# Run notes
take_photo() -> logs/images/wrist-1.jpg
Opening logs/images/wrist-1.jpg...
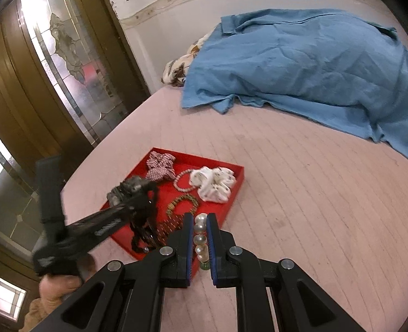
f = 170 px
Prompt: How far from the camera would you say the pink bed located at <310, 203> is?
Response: 259 millimeters

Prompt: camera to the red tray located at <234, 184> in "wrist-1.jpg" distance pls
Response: 287 millimeters

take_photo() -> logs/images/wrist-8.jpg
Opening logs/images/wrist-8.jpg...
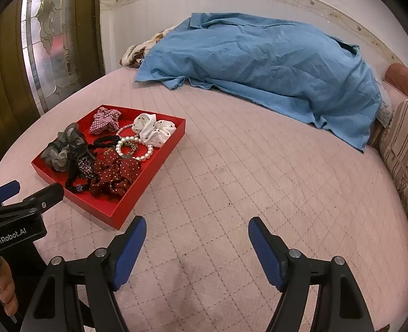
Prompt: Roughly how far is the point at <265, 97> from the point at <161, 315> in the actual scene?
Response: 608 millimeters

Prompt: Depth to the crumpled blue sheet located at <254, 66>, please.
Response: 480 millimeters

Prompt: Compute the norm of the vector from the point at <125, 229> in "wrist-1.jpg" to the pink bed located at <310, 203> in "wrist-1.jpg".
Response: 362 millimeters

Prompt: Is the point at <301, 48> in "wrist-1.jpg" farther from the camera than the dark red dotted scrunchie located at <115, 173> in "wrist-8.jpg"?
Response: yes

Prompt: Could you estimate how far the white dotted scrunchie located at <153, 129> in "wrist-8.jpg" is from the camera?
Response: 281 millimeters

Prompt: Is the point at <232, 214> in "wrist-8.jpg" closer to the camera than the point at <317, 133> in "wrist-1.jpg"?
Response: yes

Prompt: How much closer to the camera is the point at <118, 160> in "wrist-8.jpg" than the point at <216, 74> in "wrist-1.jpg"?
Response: 307 millimeters

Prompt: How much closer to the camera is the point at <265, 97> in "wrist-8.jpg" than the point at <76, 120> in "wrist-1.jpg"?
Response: 233 millimeters

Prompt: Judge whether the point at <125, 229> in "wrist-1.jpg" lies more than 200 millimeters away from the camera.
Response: yes

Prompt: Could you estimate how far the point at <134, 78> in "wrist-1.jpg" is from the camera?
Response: 1013 millimeters

